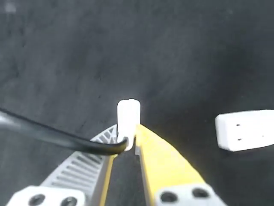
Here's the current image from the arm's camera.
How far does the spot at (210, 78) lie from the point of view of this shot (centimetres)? 17.7
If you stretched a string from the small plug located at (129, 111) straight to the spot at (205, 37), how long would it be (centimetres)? 10.7
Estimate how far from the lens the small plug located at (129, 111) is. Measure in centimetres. 12.2
